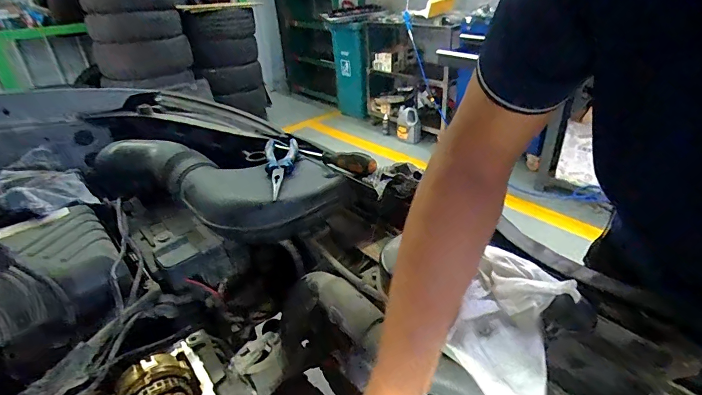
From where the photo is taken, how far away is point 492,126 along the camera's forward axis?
14.28 inches

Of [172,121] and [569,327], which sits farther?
[172,121]

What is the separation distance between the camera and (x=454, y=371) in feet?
1.364

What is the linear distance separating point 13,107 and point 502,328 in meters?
0.937

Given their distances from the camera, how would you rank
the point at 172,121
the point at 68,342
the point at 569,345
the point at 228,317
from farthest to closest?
the point at 172,121 > the point at 228,317 > the point at 68,342 > the point at 569,345

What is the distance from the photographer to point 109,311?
0.567 m

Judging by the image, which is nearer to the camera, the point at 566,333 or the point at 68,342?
the point at 566,333

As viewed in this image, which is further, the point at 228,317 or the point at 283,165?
the point at 228,317

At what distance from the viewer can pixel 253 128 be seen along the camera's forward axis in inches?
34.87

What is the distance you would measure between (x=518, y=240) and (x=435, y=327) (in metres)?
0.178

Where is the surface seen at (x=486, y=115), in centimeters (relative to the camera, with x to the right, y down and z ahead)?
(12.7, -7.7, 36.8)

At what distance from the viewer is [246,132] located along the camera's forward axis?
0.858 meters

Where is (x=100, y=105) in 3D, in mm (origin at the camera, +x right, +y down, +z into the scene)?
(-541, -199, 846)

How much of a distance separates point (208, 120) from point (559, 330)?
0.752 m

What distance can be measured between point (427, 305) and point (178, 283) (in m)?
0.465

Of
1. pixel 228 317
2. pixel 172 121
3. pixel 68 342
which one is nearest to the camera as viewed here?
pixel 68 342

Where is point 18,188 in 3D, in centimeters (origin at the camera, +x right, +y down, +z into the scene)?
(-54.9, -1.4, 64.4)

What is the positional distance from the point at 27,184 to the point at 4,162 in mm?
153

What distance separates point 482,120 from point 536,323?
0.194 m

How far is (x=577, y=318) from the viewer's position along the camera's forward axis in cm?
35.7

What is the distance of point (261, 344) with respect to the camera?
508 mm

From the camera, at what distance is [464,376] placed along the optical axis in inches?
16.13

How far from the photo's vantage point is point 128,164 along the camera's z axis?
30.26 inches
